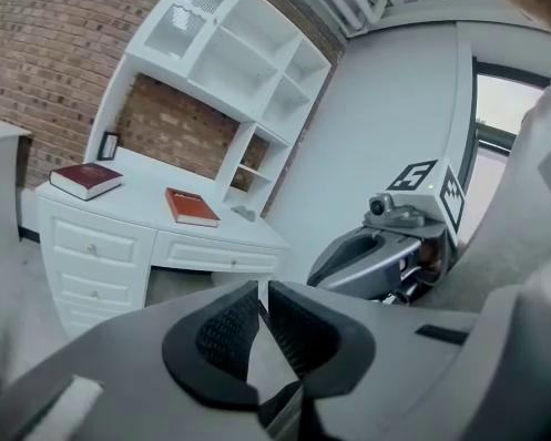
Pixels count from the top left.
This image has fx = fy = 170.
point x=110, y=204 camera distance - 370 mm
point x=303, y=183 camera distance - 1330 mm
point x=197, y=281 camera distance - 1294 mm
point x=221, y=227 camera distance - 661 mm
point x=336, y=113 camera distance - 1173 mm
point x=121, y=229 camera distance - 383 mm
